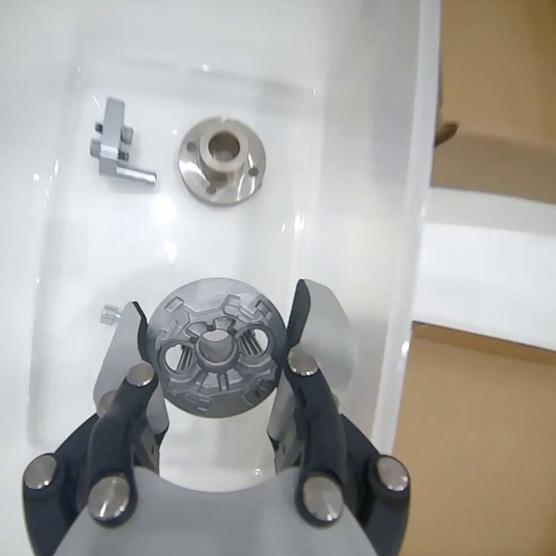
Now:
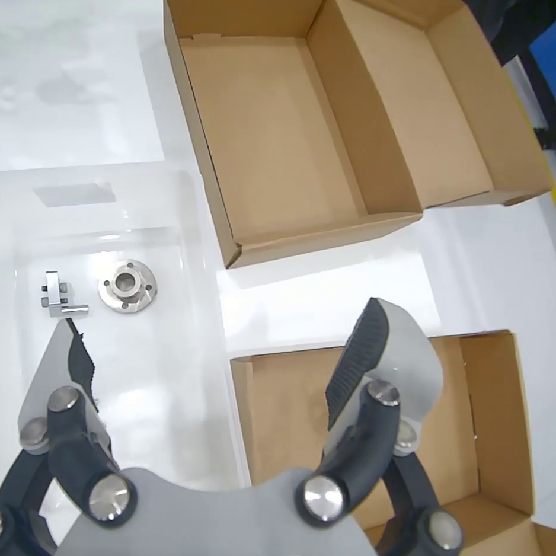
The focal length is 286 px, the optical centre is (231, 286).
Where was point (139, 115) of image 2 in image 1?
out of view
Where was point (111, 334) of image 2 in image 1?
[180, 228]
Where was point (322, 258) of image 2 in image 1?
[516, 214]
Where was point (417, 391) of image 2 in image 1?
moved
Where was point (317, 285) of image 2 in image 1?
[497, 251]
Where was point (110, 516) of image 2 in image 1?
on the gripper
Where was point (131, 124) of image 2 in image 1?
out of view
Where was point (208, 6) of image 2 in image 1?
out of view
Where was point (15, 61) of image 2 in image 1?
out of view
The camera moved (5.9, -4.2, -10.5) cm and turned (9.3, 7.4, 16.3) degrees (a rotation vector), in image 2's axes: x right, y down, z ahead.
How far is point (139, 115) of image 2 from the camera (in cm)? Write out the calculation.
Same point in image 1: out of view, so can't triangulate
Estimated depth ≈ 32.2 cm
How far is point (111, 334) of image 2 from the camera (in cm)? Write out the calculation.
Same point in image 1: (180, 228)
Lens distortion: small
Corrected for the turn = (180, 228) rotated by (-9.3, -7.4, -16.3) degrees = (134, 296)
Parallax in y = 296 − 334 = -38 px
Pixels from centre = 296 − 286 = 10 px
Depth = (focal length × move down − pixels from centre × move ahead) / parallax = (286 × (-4.2) − 10 × (-10.5)) / (-38) = (-1201.2 − (-105)) / (-38) = -1096.2 / (-38) = 28.8 cm
